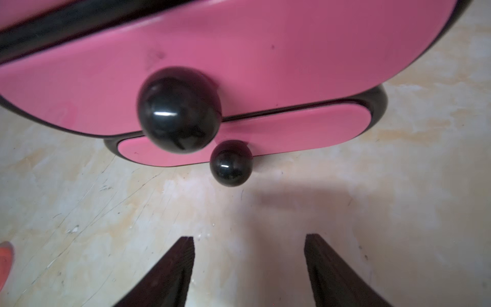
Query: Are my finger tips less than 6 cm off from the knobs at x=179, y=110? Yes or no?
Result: no
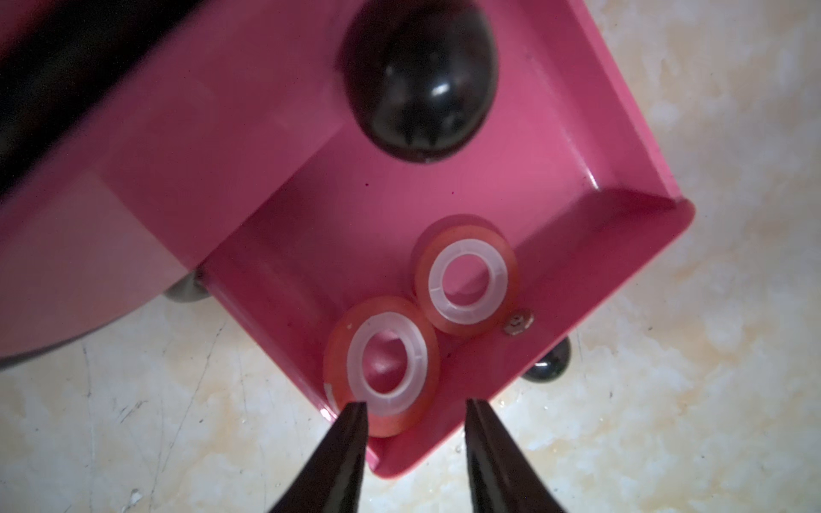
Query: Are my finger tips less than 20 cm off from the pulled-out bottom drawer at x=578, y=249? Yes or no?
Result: yes
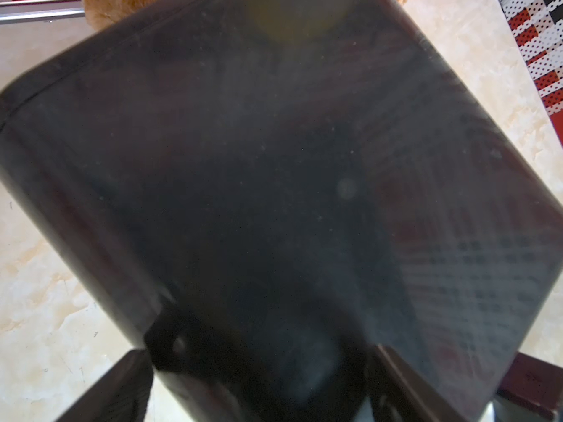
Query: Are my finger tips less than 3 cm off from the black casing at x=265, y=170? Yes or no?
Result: no
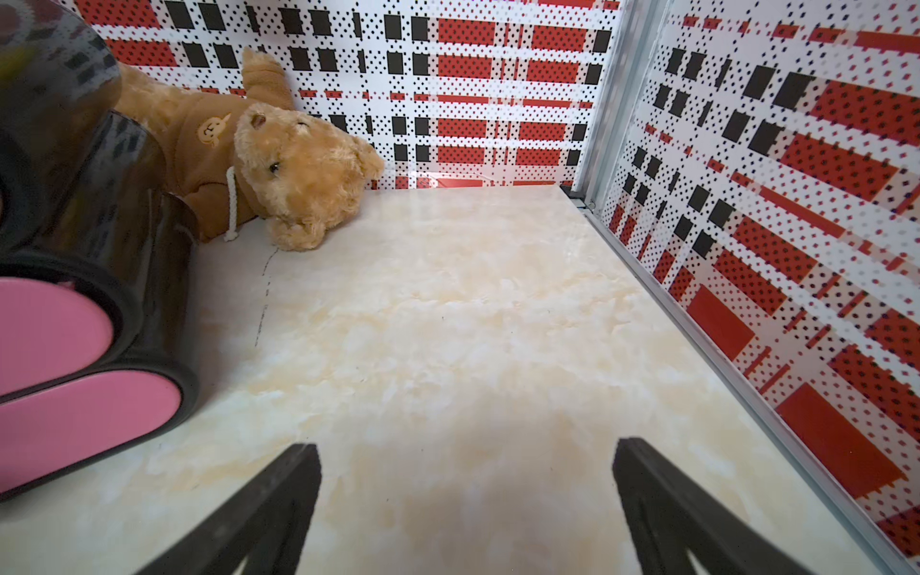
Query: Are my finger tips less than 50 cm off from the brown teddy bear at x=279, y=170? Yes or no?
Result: yes
